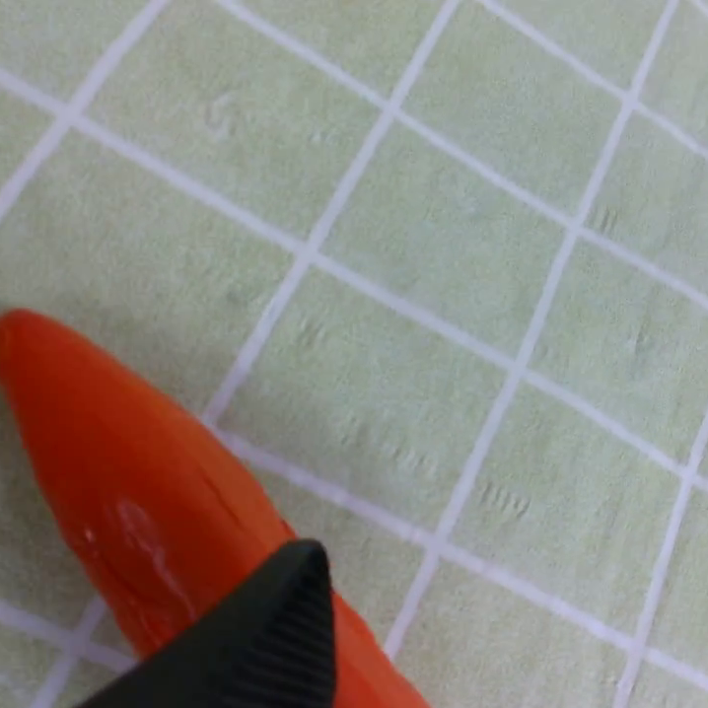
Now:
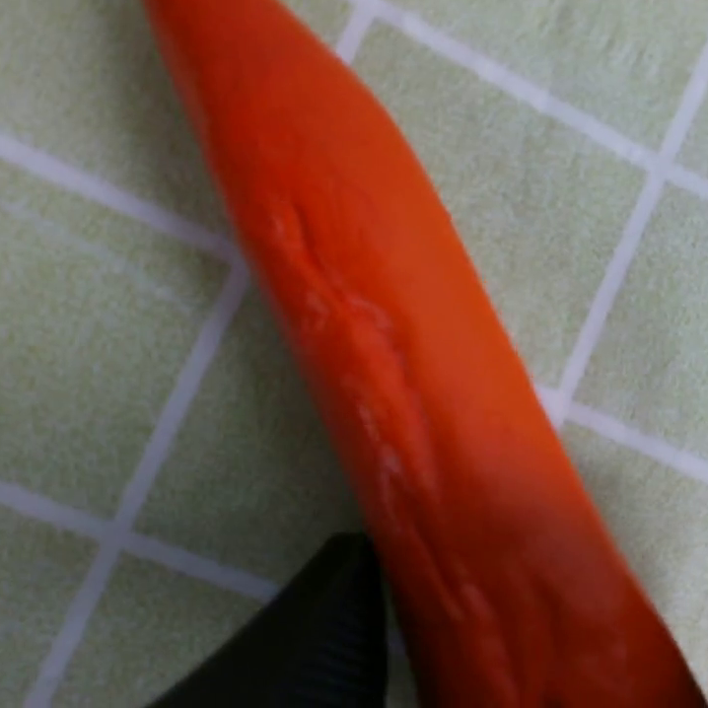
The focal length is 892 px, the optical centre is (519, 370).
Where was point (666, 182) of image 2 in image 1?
[440, 558]
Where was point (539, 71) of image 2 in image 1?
[339, 476]
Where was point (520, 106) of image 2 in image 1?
[322, 504]
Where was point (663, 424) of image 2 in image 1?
out of view
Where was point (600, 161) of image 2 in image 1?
[386, 544]
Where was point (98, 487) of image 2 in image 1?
out of view
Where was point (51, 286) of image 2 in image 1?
out of view
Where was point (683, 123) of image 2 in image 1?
[454, 511]
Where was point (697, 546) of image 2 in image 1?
out of view
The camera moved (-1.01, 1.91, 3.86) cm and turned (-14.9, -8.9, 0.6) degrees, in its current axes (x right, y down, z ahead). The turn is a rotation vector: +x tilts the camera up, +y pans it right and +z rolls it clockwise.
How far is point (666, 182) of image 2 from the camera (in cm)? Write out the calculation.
Match in image 1: (440, 558)
Lens distortion: small
Without the rotation = (440, 558) rotated by (14.9, 8.9, -0.6) degrees = (581, 323)
Parallax in y = 323 - 182 = 141 px
Pixels from centre = 323 - 370 = -47 px
Depth = (focal length * move down - pixels from centre * move ahead) / parallax = (892 * 1.91 - (-47) * 3.86) / 141 = (1703.72 - (-181.42)) / 141 = 1885.14 / 141 = 13.4 cm
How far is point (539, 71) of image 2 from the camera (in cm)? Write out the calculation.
Match in image 1: (339, 476)
Lens distortion: small
Without the rotation = (339, 476) rotated by (14.9, 8.9, -0.6) degrees = (480, 244)
Parallax in y = 244 - 71 = 173 px
Pixels from centre = 244 - 370 = -126 px
Depth = (focal length * move down - pixels from centre * move ahead) / parallax = (892 * 1.91 - (-126) * 3.86) / 173 = (1703.72 - (-486.36)) / 173 = 2190.08 / 173 = 12.7 cm
